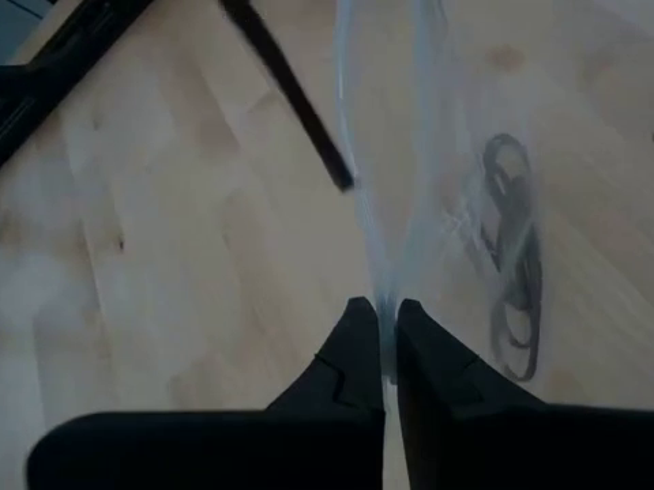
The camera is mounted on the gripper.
camera depth of pixel x=100, y=192 (m): 0.404
closer: pixel x=211, y=147 or pixel x=173, y=384: pixel x=173, y=384
d(pixel x=173, y=384, pixel x=473, y=204) (m): 0.223
pixel x=552, y=74 depth (m): 0.230
sensor-to-pixel x=646, y=286 distance (m): 0.184
sensor-to-pixel x=473, y=204 distance (m): 0.233
sensor-to-pixel x=646, y=402 distance (m): 0.173
